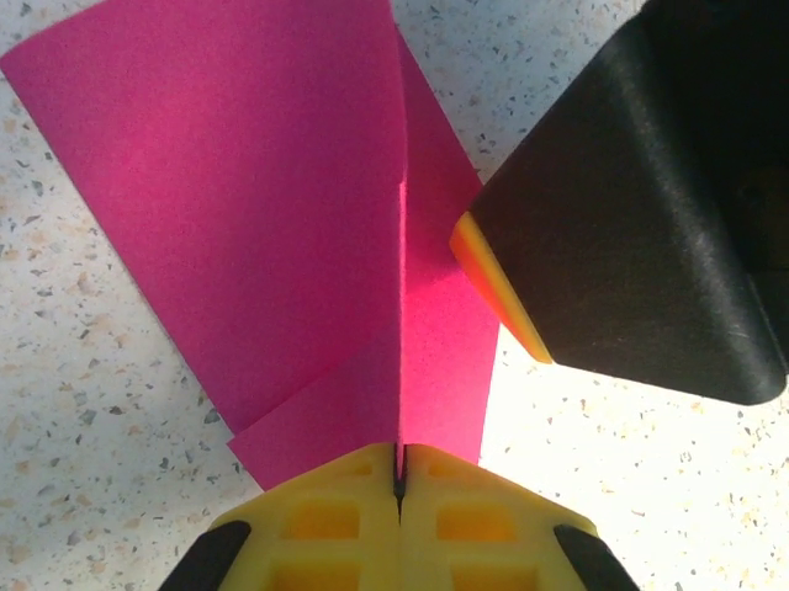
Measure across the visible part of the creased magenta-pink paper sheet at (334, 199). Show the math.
Actual span ≈ 9.4 cm
Opposite edges: (153, 310), (450, 129)
Apparent span = √((450 - 153)² + (310 - 129)²) = 348 px
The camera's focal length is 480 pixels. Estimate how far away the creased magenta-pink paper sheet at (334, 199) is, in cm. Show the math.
Distance from the camera = focal length · actual span / apparent span = 480 · 9.4 / 348 = 13.0 cm
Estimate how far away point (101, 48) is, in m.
0.113
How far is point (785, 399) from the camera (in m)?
0.174
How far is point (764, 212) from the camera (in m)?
0.064
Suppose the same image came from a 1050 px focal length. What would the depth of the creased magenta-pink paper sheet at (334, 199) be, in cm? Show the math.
Distance from the camera = focal length · actual span / apparent span = 1050 · 9.4 / 348 = 28.4 cm
